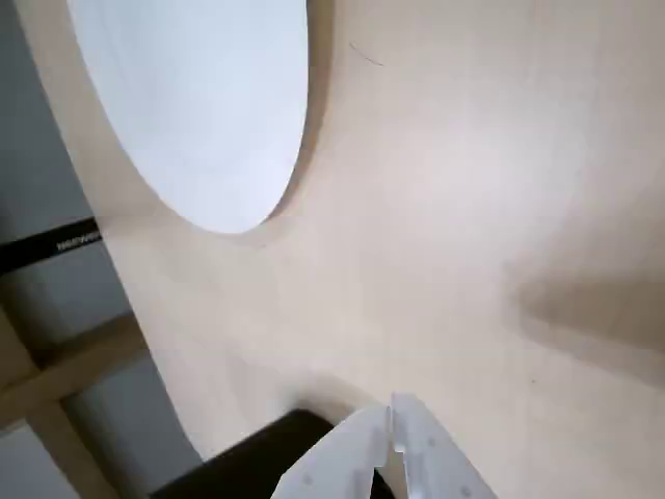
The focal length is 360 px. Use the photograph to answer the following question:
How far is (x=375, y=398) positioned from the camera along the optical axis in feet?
0.561

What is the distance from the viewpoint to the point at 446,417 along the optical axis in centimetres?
14.9
